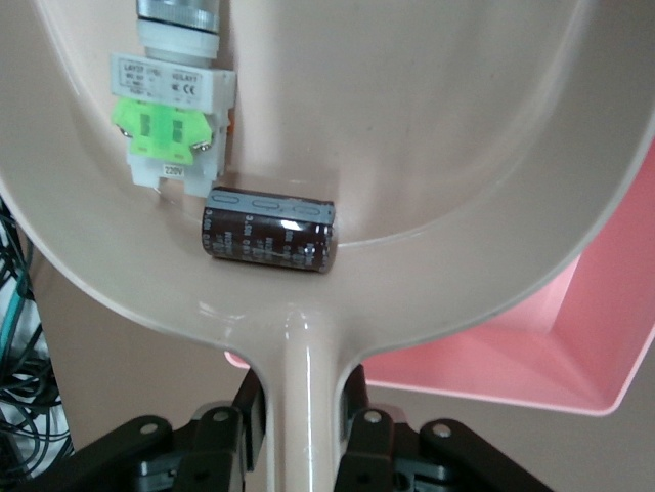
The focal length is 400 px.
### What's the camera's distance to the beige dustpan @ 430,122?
Around 0.173 m.

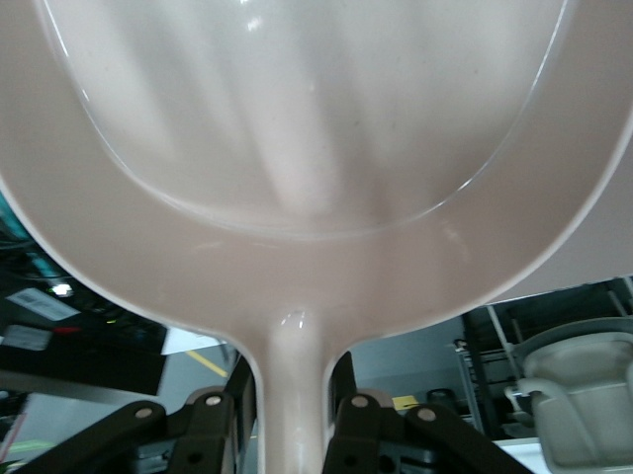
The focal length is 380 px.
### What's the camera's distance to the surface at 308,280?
Around 0.172 m.

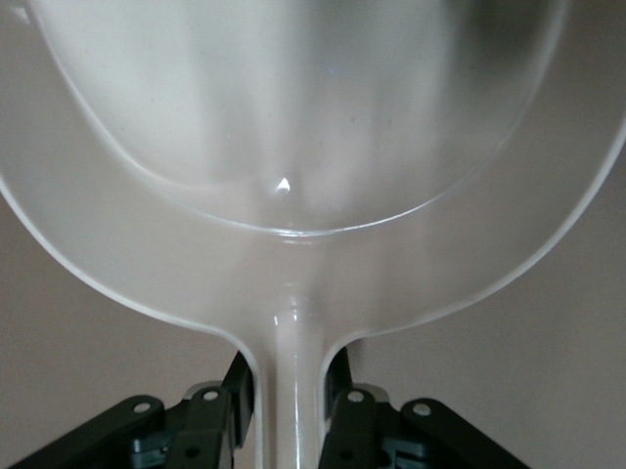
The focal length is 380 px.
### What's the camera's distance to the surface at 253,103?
Around 0.171 m.

